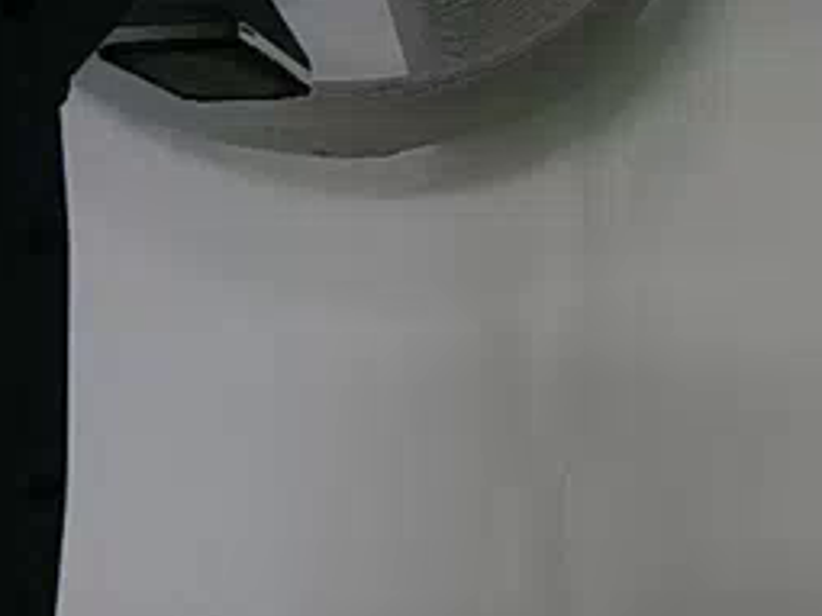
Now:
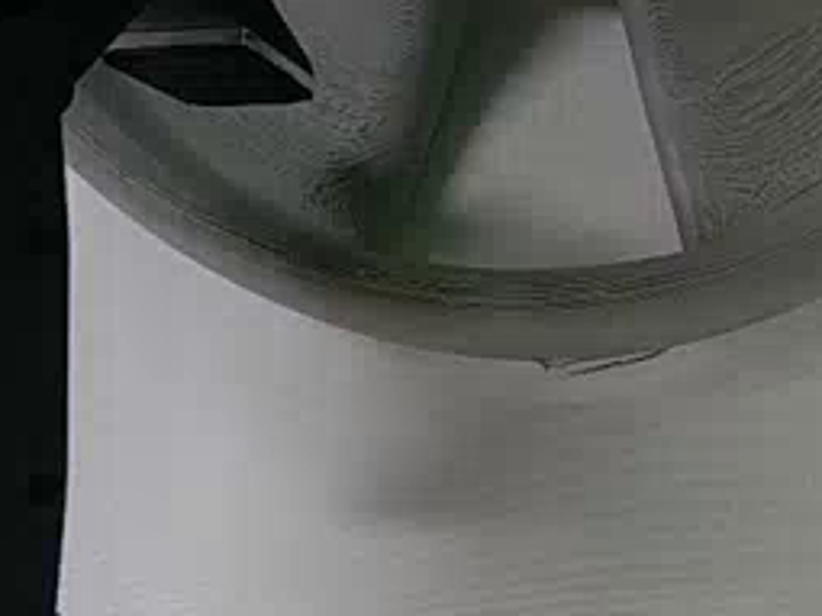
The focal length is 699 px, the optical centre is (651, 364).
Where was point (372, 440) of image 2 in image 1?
[194, 221]
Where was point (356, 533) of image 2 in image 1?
[186, 284]
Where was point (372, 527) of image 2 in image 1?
[198, 279]
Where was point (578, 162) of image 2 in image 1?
[341, 36]
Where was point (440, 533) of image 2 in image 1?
[250, 283]
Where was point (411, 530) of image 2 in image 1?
[228, 281]
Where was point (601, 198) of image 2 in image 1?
[358, 61]
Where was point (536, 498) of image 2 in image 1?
[320, 259]
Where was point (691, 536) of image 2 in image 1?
[428, 282]
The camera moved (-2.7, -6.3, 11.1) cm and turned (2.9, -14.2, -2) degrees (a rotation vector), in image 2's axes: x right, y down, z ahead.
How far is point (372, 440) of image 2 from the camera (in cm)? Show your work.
In image 1: (194, 221)
Lens distortion: small
With the camera's turn undone = (194, 221) rotated by (-2.9, 14.2, 2) degrees = (417, 261)
Parallax in y = 261 - 440 = -179 px
Pixels from centre = 261 - 364 = -103 px
Depth = (focal length · move down - pixels from centre · move ahead) / parallax = (699 · (-6.3) - (-103) · 11.1) / (-179) = (-4403.7 - (-1143.3)) / (-179) = -3260.4 / (-179) = 18.2 cm
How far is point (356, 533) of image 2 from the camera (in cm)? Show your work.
In image 1: (186, 284)
Lens distortion: small
With the camera's turn undone = (186, 284) rotated by (-2.9, 14.2, 2) degrees = (408, 316)
Parallax in y = 316 - 533 = -217 px
Pixels from centre = 316 - 364 = -48 px
Depth = (focal length · move down - pixels from centre · move ahead) / parallax = (699 · (-6.3) - (-48) · 11.1) / (-217) = (-4403.7 - (-532.8)) / (-217) = -3870.9 / (-217) = 17.8 cm
